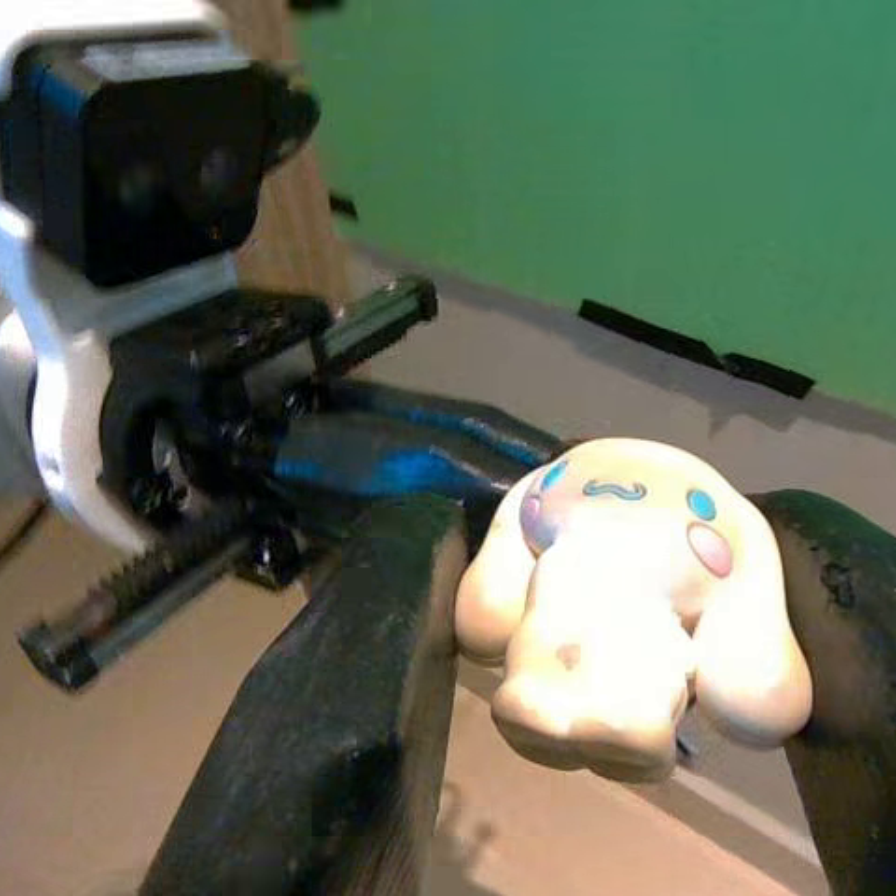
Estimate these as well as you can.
object width the cream cartoon-dog charm:
3.8 cm
